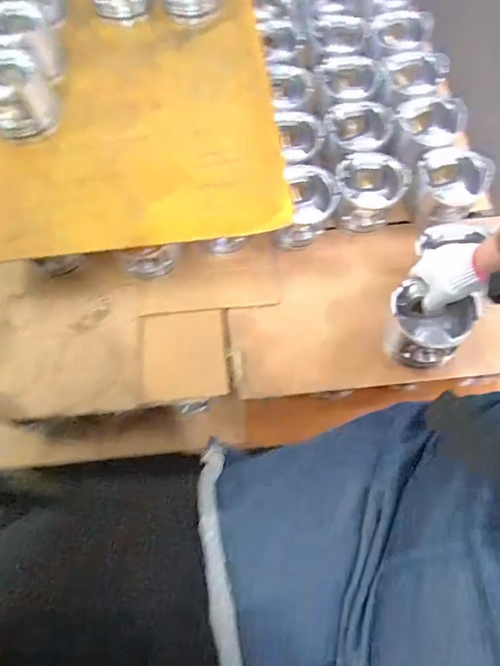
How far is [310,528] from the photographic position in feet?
1.058

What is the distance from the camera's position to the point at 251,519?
329mm

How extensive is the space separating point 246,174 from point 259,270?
15.7cm

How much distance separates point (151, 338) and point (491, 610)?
57.7cm

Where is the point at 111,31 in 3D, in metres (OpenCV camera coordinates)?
(-0.253, -0.549, 0.798)

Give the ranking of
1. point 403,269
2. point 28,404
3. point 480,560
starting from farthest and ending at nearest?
point 403,269 → point 28,404 → point 480,560

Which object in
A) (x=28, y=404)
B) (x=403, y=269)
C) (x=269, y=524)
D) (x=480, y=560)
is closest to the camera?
(x=480, y=560)

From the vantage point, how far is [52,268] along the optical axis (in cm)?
71.7

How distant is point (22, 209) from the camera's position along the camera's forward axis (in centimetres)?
66.7

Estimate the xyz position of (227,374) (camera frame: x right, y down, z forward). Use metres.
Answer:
(-0.036, 0.065, 0.685)

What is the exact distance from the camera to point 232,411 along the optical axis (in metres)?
0.768

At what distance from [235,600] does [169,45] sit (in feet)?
2.894

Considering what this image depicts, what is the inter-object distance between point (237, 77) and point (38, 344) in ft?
1.941

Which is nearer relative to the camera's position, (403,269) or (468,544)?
(468,544)

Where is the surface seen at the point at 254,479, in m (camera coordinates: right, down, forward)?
(0.003, 0.119, 0.356)

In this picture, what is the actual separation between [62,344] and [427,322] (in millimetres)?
558

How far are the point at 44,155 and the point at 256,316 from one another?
426 millimetres

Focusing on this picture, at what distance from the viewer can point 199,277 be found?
739 millimetres

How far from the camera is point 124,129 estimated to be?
72.7 cm

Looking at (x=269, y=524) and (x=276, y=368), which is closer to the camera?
(x=269, y=524)

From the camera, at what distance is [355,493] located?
33.2 centimetres

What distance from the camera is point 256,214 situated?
2.167 feet

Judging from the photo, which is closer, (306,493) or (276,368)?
(306,493)
